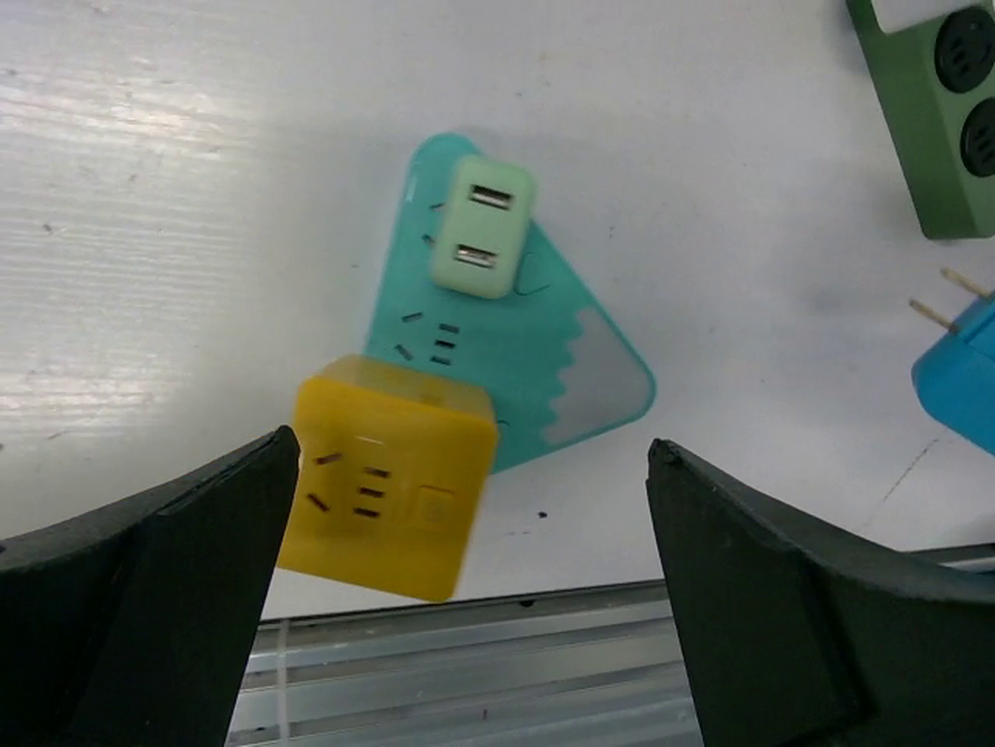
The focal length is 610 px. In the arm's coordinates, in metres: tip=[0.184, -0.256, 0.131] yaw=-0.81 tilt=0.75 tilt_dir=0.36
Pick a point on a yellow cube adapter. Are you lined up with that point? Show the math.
Yellow cube adapter: at (398, 442)
Going straight down, the gripper lands at: (440, 419)
Gap right in the image ≈ -0.011 m
Gap up in the image ≈ -0.007 m
Image right, in the arm's axes = (cos(yaw), sin(yaw)) = (cos(-0.81), sin(-0.81)) = (0.689, -0.724)
Image up, in the arm's axes = (-sin(yaw), cos(yaw)) = (0.724, 0.689)
Move = gap right × image right + gap up × image up = -0.011 × (0.689, -0.724) + (-0.007) × (0.724, 0.689) = (-0.013, 0.003) m
Target = tip + move = (0.184, -0.256) + (-0.013, 0.003) = (0.171, -0.253) m
Length of the move = √((-0.013)² + 0.003²) = 0.013 m
Lined up (within 0.02 m)? 0.013 < 0.02, so yes
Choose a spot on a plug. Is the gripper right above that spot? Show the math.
Plug: at (955, 374)
Going straight down, the gripper lands at: (440, 419)
Gap right in the image ≈ 0.160 m
Gap up in the image ≈ 0.011 m
Image right, in the arm's axes = (cos(yaw), sin(yaw)) = (cos(-0.81), sin(-0.81)) = (0.689, -0.724)
Image up, in the arm's axes = (-sin(yaw), cos(yaw)) = (0.724, 0.689)
Move = gap right × image right + gap up × image up = 0.160 × (0.689, -0.724) + 0.011 × (0.724, 0.689) = (0.118, -0.108) m
Target = tip + move = (0.184, -0.256) + (0.118, -0.108) = (0.302, -0.364) m
Length of the move = √(0.118² + (-0.108)²) = 0.160 m
Lined up (within 0.02 m)? 0.160 ≥ 0.02, so no
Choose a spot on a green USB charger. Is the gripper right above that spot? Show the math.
Green USB charger: at (492, 195)
Going straight down, the gripper lands at: (440, 419)
Gap right in the image ≈ 0.020 m
Gap up in the image ≈ 0.064 m
Image right, in the arm's axes = (cos(yaw), sin(yaw)) = (cos(-0.81), sin(-0.81)) = (0.689, -0.724)
Image up, in the arm's axes = (-sin(yaw), cos(yaw)) = (0.724, 0.689)
Move = gap right × image right + gap up × image up = 0.020 × (0.689, -0.724) + 0.064 × (0.724, 0.689) = (0.060, 0.030) m
Target = tip + move = (0.184, -0.256) + (0.060, 0.030) = (0.244, -0.226) m
Length of the move = √(0.060² + 0.030²) = 0.067 m
Lined up (within 0.02 m)? 0.067 ≥ 0.02, so no
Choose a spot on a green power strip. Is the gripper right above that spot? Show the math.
Green power strip: at (930, 69)
Going straight down, the gripper lands at: (440, 419)
Gap right in the image ≈ 0.249 m
Gap up in the image ≈ 0.133 m
Image right, in the arm's axes = (cos(yaw), sin(yaw)) = (cos(-0.81), sin(-0.81)) = (0.689, -0.724)
Image up, in the arm's axes = (-sin(yaw), cos(yaw)) = (0.724, 0.689)
Move = gap right × image right + gap up × image up = 0.249 × (0.689, -0.724) + 0.133 × (0.724, 0.689) = (0.268, -0.089) m
Target = tip + move = (0.184, -0.256) + (0.268, -0.089) = (0.452, -0.345) m
Length of the move = √(0.268² + (-0.089)²) = 0.282 m
Lined up (within 0.02 m)? 0.282 ≥ 0.02, so no
